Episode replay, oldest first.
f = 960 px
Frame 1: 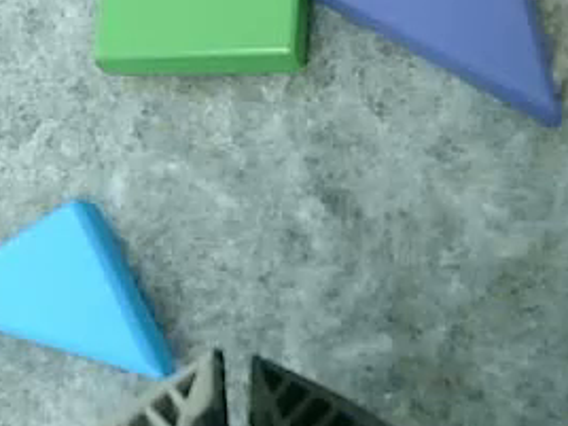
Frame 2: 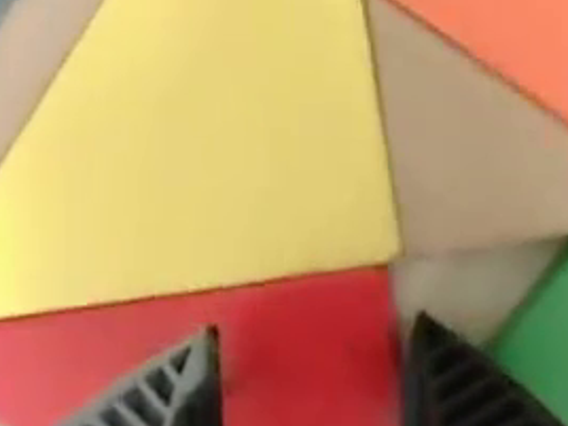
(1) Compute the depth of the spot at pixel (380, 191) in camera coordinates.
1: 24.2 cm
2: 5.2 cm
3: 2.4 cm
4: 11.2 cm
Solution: 4
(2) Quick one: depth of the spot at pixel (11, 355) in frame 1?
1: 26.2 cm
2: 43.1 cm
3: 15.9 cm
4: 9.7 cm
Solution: 3
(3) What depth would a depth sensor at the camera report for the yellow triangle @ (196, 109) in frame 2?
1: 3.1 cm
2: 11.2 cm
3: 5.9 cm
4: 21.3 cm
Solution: 2
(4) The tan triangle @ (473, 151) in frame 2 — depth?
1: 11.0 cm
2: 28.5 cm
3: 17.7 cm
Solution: 1
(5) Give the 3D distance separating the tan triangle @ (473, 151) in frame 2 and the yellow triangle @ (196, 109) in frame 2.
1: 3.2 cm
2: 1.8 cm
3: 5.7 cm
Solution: 1
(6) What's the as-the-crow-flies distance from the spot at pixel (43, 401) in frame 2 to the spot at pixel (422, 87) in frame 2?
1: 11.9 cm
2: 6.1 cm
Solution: 2
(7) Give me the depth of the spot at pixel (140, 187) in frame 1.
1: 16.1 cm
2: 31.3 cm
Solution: 1
